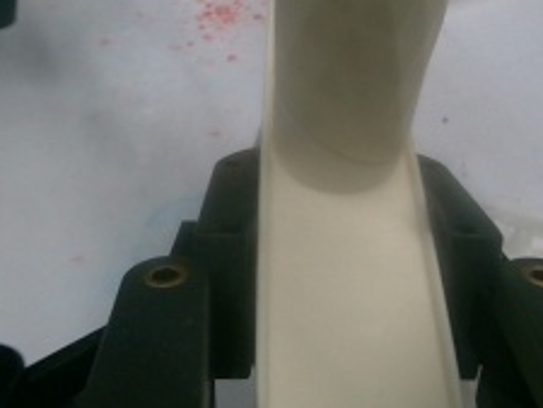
Quick one: depth of pixel column 510, row 47?

The camera is 25.0 cm from pixel column 510, row 47.

Give me the range from the camera to pixel column 218, row 102.

I'd estimate 21.8 cm.

Depth reading at pixel column 228, row 83?

Looks like 22.4 cm.

How far off is pixel column 430, row 175 from whoever took this picture?

It's roughly 9.7 cm from the lens.

Assess if pixel column 493, row 80 is at a larger distance from the camera than pixel column 336, row 331.

Yes

How far does the camera sit from pixel column 228, row 30?

Close to 24.4 cm.

